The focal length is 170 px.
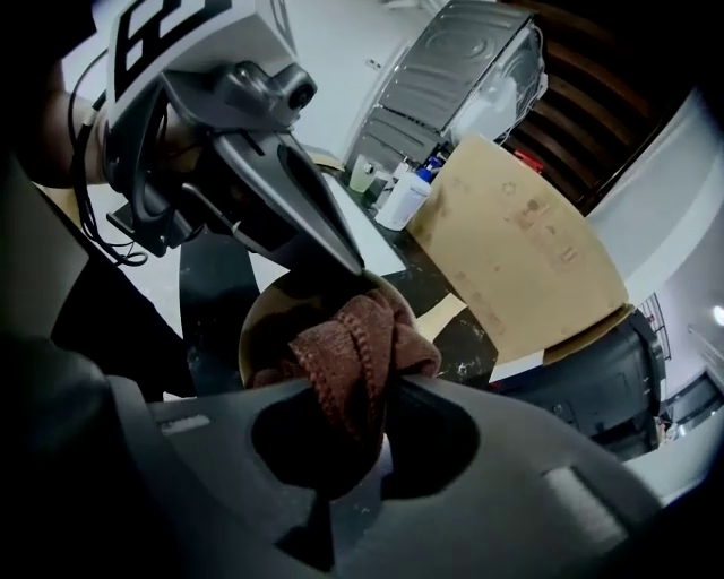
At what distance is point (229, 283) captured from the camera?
0.573 feet

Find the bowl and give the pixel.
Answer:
(266,304)

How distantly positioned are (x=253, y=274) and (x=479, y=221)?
0.46 m

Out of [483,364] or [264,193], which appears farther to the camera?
[483,364]

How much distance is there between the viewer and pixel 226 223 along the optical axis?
2.38 inches

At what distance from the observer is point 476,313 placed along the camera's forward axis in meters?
0.41

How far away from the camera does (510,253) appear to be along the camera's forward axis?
313mm

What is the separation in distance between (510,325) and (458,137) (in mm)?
754

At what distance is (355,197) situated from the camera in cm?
48.5

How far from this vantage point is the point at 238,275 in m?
0.19

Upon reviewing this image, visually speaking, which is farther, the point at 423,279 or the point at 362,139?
the point at 362,139

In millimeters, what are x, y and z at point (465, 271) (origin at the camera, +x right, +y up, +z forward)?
(262, 33, 412)

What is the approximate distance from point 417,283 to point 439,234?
0.19 m

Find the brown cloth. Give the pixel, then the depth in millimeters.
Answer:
(358,345), 72 millimeters

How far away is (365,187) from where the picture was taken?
50.0cm

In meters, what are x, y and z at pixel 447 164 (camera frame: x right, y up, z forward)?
(0.207, 0.305, 0.358)

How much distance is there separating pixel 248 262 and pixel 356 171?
44.5 cm

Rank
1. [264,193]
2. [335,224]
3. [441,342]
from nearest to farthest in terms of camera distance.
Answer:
[264,193] < [335,224] < [441,342]

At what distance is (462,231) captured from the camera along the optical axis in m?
0.39
